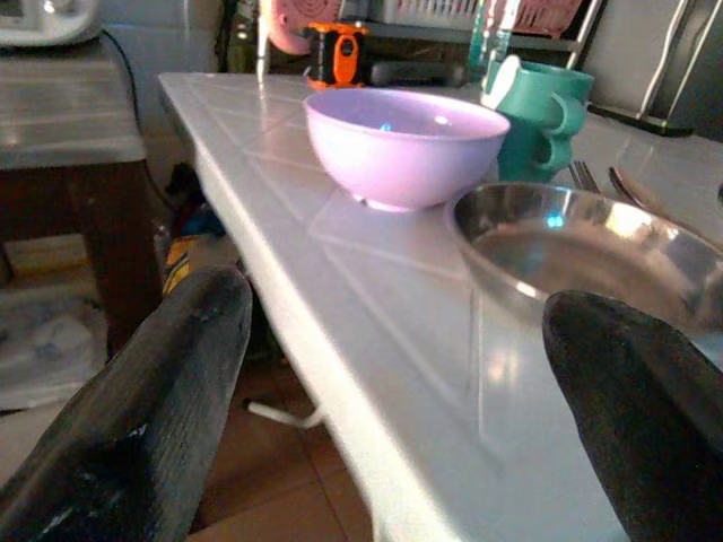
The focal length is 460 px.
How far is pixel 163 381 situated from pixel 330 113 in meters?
0.305

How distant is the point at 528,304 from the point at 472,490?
95mm

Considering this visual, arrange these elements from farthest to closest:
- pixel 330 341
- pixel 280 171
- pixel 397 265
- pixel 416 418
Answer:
1. pixel 280 171
2. pixel 397 265
3. pixel 330 341
4. pixel 416 418

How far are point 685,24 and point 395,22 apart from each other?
50.2cm

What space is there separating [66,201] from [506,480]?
40.9 cm

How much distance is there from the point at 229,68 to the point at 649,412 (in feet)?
2.891

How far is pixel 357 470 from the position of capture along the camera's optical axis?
0.189 meters

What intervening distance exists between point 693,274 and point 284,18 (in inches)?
23.37

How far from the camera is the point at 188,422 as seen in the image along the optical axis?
0.066 metres

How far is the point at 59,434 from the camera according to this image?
5.6 centimetres

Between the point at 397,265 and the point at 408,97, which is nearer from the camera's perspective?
the point at 397,265

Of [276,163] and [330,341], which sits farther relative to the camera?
[276,163]

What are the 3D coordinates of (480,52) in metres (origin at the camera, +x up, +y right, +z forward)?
(0.396, 0.211, 0.824)

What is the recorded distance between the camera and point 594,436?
8.0 centimetres

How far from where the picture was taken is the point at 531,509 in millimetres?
143

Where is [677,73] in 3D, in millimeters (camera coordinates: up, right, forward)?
(352, 560, 809)

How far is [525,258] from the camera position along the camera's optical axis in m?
0.276

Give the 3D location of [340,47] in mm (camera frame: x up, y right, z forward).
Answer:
(312, -33, 636)

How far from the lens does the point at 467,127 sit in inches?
14.11

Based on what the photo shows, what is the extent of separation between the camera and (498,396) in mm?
183

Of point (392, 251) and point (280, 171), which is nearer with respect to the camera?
point (392, 251)

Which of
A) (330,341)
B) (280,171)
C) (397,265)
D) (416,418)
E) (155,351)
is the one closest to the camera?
(155,351)

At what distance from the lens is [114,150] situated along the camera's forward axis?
38.4 cm
